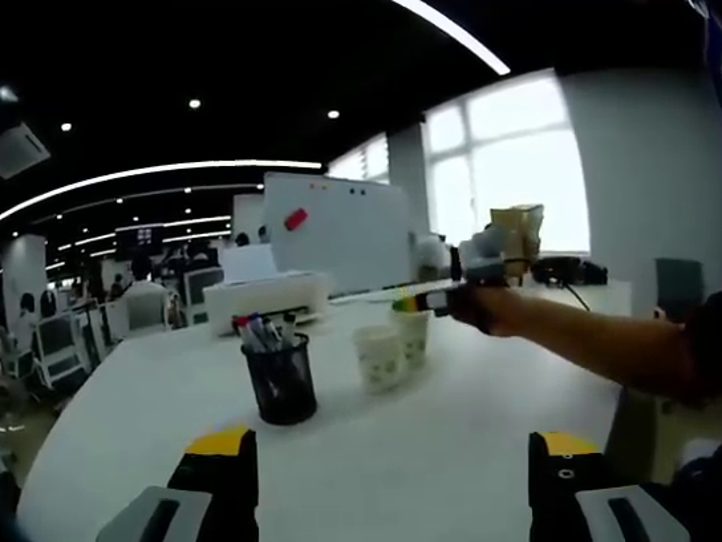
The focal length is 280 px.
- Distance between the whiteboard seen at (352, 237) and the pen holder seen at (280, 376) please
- ~1.192 meters
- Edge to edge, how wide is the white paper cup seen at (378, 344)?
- ~0.058 meters
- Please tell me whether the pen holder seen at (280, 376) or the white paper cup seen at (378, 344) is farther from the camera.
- The white paper cup
